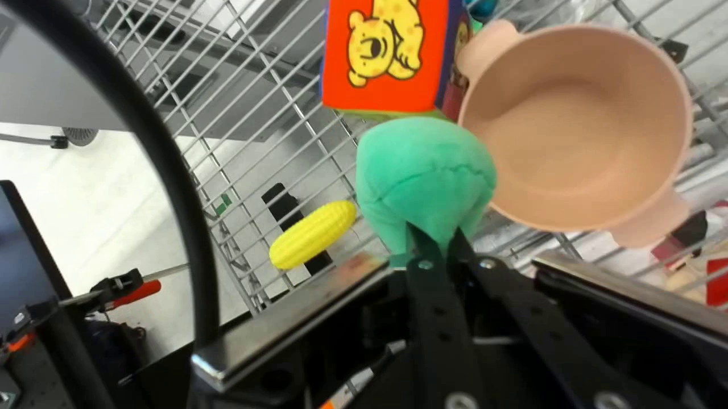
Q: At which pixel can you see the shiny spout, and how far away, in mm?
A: I can't tell, because I don't see any shiny spout.
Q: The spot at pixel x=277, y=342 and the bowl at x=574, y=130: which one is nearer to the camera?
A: The spot at pixel x=277, y=342.
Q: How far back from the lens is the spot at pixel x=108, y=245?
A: Around 1606 millimeters.
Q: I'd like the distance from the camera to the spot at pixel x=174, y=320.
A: Around 1485 millimeters.
